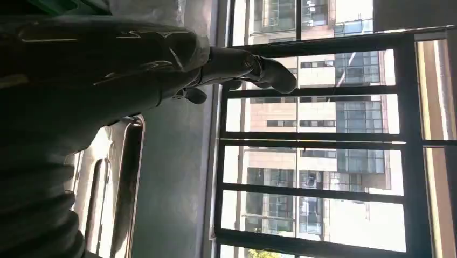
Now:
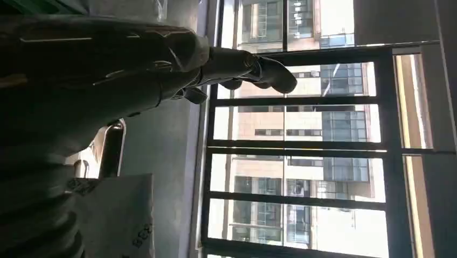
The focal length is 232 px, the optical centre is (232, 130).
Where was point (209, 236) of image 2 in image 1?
[222, 226]
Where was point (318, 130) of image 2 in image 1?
[331, 121]
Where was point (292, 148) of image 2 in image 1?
[305, 139]
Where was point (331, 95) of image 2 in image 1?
[345, 85]
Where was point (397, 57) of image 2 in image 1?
[419, 43]
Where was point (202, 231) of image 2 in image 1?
[216, 222]
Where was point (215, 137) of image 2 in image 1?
[227, 129]
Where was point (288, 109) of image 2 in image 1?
[300, 100]
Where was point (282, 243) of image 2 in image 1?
[295, 234]
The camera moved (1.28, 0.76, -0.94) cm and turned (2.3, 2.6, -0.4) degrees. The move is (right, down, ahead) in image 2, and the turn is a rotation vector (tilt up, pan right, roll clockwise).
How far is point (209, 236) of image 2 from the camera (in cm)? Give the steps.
Same point in image 1: (222, 226)
Lens distortion: small
Without the rotation = (222, 226) rotated by (-2.3, -2.6, 0.4) degrees = (210, 237)
Parallax in x = 210 - 209 = 1 px, too small to triangulate
Estimated depth: about 199.7 cm
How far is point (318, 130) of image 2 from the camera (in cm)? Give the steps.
Same point in image 1: (331, 121)
Lens distortion: small
Without the rotation = (331, 121) rotated by (-2.3, -2.6, 0.4) degrees = (319, 131)
Parallax in x = 319 - 318 = 1 px, too small to triangulate
Estimated depth: about 193.3 cm
